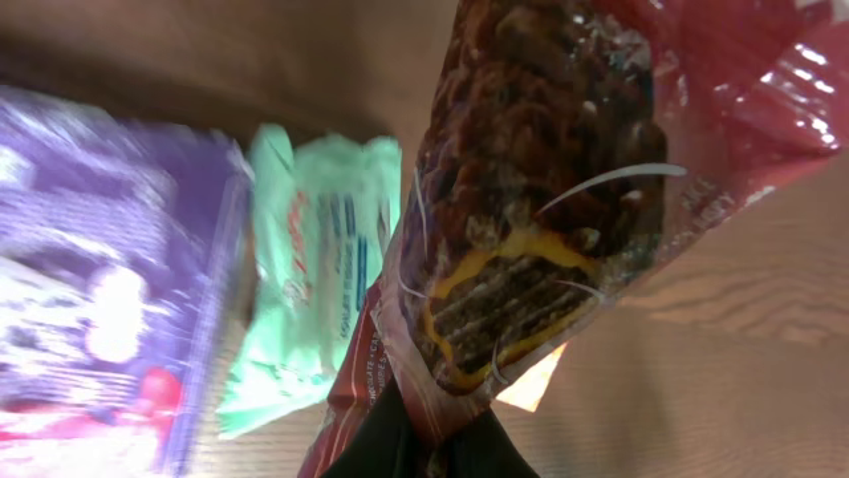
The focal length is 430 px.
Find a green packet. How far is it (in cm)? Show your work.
Position in the image: (328, 183)
Opposite edges: (296, 409), (330, 136)
Span in pixels = √((330 − 296)² + (409 − 136)²) = 275 px
True span ≈ 11.5 cm
Distance from the camera = focal length × true span ÷ span in pixels = 430 × 11.5 ÷ 275 = 18.0 cm
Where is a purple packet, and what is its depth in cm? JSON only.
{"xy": [125, 191], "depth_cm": 12.5}
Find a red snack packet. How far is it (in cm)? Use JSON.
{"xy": [634, 112], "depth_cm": 6.0}
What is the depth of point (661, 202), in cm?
6.0
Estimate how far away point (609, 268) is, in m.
0.061
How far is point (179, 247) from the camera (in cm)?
13.4
